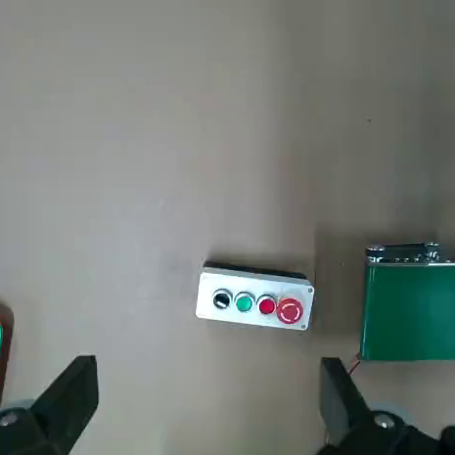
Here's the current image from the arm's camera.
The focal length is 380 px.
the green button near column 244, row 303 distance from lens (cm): 55
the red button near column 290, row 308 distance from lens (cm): 55
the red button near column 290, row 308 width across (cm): 4
